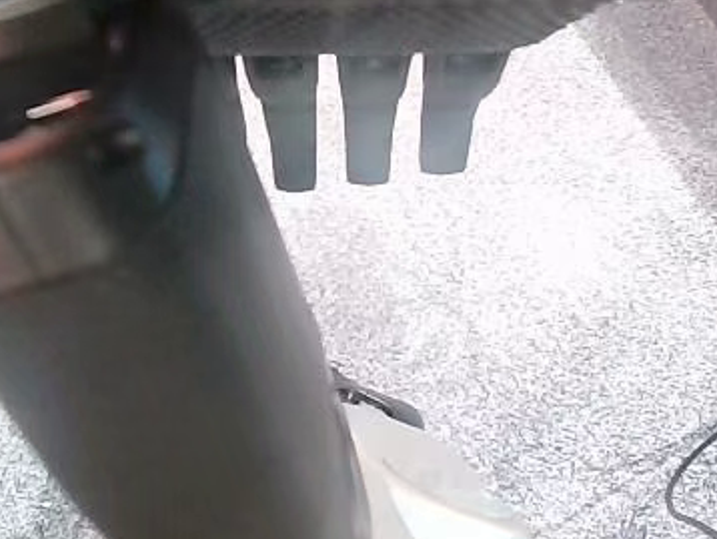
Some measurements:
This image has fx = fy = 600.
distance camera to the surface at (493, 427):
59.7 centimeters
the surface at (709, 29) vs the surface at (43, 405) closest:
the surface at (43, 405)
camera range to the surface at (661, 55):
64.7 centimeters
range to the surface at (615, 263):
61.6 centimeters
